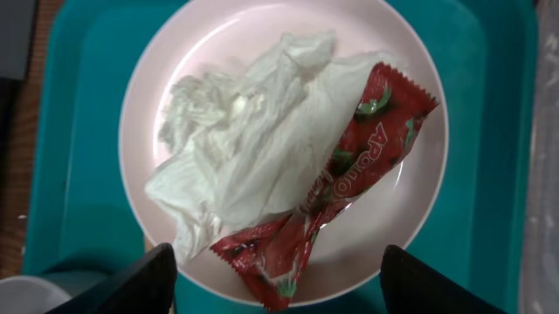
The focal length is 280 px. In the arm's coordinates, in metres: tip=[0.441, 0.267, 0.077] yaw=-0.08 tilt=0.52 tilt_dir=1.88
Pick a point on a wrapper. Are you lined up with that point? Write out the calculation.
Wrapper: pixel (266, 251)
Going straight down, the gripper lands at: (295, 232)
Error right in the picture ≈ -0.016 m
Error up in the picture ≈ -0.011 m
Picture right, in the arm's axes = (cos(yaw), sin(yaw)) = (cos(-0.08), sin(-0.08)) = (0.997, -0.080)
Picture up, in the arm's axes = (-sin(yaw), cos(yaw)) = (0.080, 0.997)
Move = error right × picture right + error up × picture up = -0.016 × (0.997, -0.080) + (-0.011) × (0.080, 0.997) = (-0.017, -0.010) m
Target = tip + move = (0.441, 0.267) + (-0.017, -0.010) = (0.424, 0.257) m
Length of the move = √((-0.017)² + (-0.010)²) = 0.01972 m
Lined up (within 0.02 m)? 0.01972 < 0.02, so yes
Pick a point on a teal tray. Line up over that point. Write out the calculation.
Teal tray: pixel (478, 33)
Going straight down, the gripper lands at: (295, 232)
Error right in the picture ≈ 0.093 m
Error up in the picture ≈ 0.104 m
Picture right, in the arm's axes = (cos(yaw), sin(yaw)) = (cos(-0.08), sin(-0.08)) = (0.997, -0.080)
Picture up, in the arm's axes = (-sin(yaw), cos(yaw)) = (0.080, 0.997)
Move = error right × picture right + error up × picture up = 0.093 × (0.997, -0.080) + 0.104 × (0.080, 0.997) = (0.101, 0.096) m
Target = tip + move = (0.441, 0.267) + (0.101, 0.096) = (0.542, 0.363) m
Length of the move = √(0.101² + 0.096²) = 0.139 m
Already lined up (within 0.02 m)? 0.139 ≥ 0.02, so no
